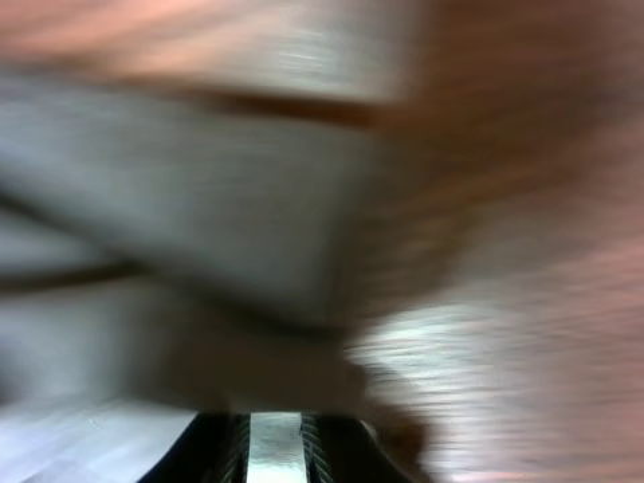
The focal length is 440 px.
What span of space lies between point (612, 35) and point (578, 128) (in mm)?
14

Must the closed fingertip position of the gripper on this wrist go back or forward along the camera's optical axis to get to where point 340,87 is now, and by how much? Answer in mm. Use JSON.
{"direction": "back", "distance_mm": 19}

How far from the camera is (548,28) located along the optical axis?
0.068 m

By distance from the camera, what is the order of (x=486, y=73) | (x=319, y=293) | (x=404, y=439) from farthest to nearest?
(x=404, y=439) → (x=319, y=293) → (x=486, y=73)

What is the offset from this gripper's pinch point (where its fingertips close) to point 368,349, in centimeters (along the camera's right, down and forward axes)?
(2.1, -1.0, 0.7)

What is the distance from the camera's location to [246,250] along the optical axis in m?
0.089

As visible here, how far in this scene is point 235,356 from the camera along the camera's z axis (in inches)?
4.01

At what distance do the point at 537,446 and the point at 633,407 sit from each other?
0.90 inches

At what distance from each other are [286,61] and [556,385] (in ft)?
0.294

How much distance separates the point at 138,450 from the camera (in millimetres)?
117

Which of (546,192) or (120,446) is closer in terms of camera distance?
(546,192)

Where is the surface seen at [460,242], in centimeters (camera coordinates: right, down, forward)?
(2.7, 0.0, 8.9)

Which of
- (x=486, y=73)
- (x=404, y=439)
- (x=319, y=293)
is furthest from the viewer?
(x=404, y=439)

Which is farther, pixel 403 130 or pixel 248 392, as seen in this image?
pixel 248 392

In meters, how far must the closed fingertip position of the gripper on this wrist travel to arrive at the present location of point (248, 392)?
0.015

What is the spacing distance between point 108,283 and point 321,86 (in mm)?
63

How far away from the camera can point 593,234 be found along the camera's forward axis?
84mm

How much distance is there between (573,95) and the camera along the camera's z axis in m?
0.073

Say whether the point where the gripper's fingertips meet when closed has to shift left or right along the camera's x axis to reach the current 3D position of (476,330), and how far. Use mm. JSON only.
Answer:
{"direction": "right", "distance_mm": 43}

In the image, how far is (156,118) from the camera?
7.8cm

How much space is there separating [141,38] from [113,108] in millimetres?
14

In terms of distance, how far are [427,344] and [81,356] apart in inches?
3.29

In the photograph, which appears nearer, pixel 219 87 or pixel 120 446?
pixel 219 87

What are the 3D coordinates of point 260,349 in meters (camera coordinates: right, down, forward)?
(-0.014, 0.025, 0.101)

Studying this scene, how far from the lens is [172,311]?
0.317ft

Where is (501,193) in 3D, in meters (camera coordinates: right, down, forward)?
(0.032, -0.009, 0.083)

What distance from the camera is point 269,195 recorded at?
0.084 m
